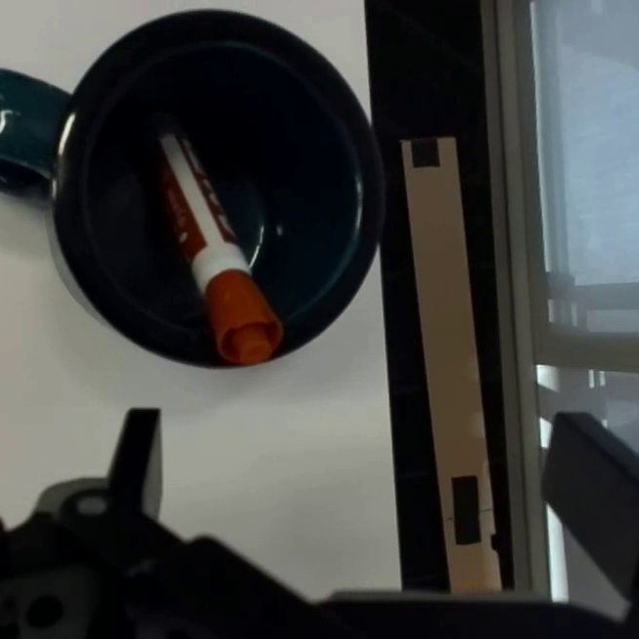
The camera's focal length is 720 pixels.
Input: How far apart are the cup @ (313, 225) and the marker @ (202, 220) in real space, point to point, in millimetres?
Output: About 50 millimetres apart.
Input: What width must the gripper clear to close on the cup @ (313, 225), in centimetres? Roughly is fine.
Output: 10 centimetres or so.
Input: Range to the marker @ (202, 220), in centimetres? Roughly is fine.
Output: The camera is 23 centimetres from the marker @ (202, 220).
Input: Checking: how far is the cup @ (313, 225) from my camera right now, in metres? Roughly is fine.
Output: Roughly 0.26 metres.
